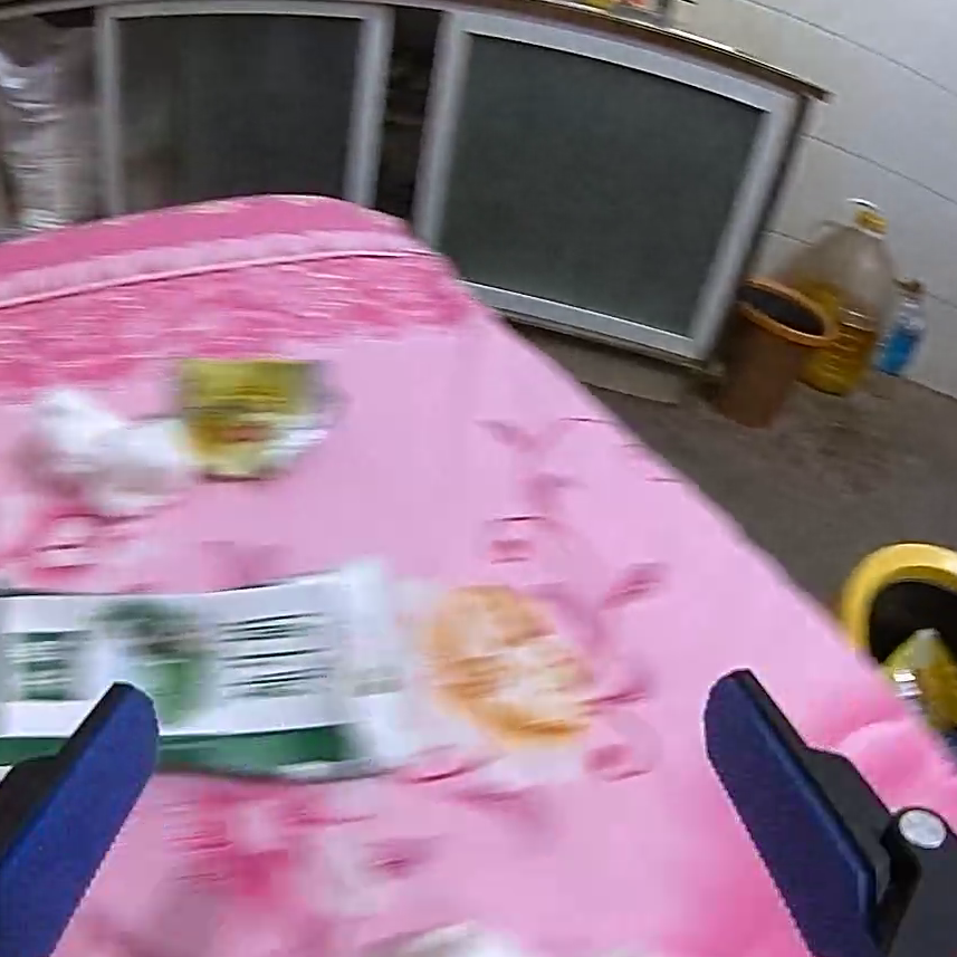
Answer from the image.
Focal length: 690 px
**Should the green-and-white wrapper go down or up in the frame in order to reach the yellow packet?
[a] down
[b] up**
b

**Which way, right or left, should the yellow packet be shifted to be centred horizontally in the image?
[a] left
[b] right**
b

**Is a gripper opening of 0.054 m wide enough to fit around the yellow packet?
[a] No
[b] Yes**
a

